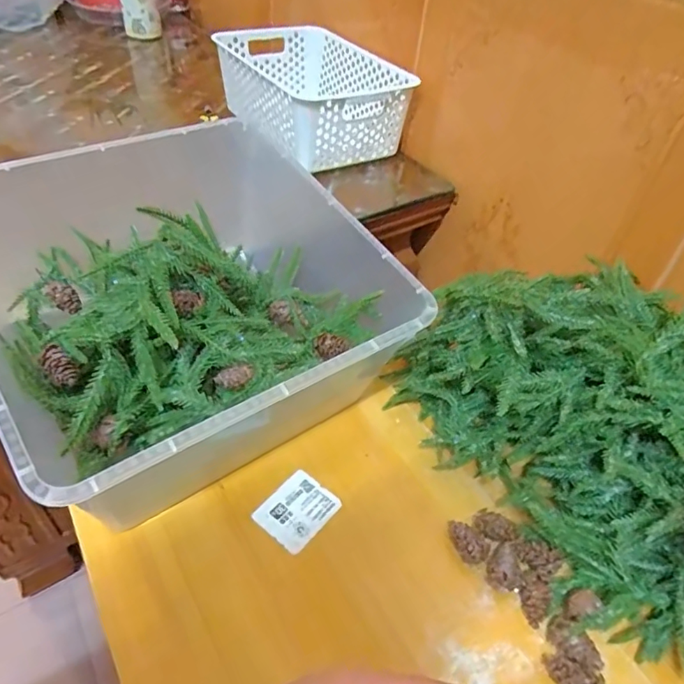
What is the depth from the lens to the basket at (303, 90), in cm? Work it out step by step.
Opposite edges: (211, 36), (401, 135)
True span across the view ≈ 34.3 cm
Apparent span = √((401 - 211)² + (135 - 36)²) = 214 px
Focal length ≈ 520 px
Depth = focal length · true span / apparent span = 520 · 34.3 / 214 = 83.3 cm
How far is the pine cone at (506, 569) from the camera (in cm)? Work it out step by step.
Opposite edges: (509, 541), (509, 591)
True span across the view ≈ 3.7 cm
Apparent span = 591 - 541 = 50 px
Depth = focal length · true span / apparent span = 520 · 3.7 / 50 = 38.5 cm
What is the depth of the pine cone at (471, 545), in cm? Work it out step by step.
Opposite edges: (452, 520), (478, 564)
True span across the view ≈ 3.9 cm
Apparent span = √((478 - 452)² + (564 - 520)²) = 51 px
Depth = focal length · true span / apparent span = 520 · 3.9 / 51 = 39.8 cm
